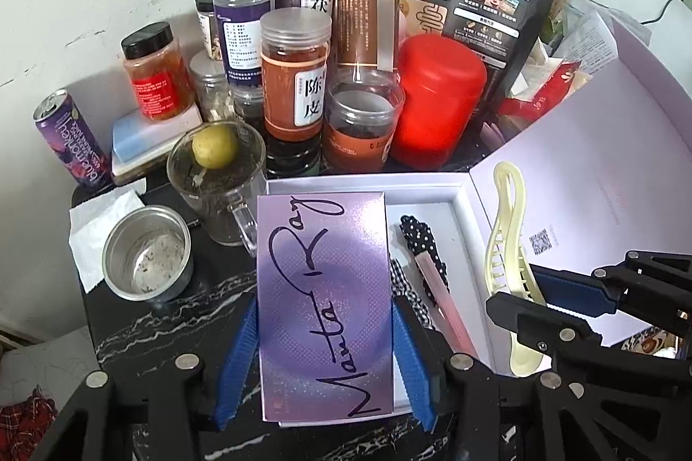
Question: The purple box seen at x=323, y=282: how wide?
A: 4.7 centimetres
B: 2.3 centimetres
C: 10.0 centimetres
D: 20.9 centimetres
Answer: A

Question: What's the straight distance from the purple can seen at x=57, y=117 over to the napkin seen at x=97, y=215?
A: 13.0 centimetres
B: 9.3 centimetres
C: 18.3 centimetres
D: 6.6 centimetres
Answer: A

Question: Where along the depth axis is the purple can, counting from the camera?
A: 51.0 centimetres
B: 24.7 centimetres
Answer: B

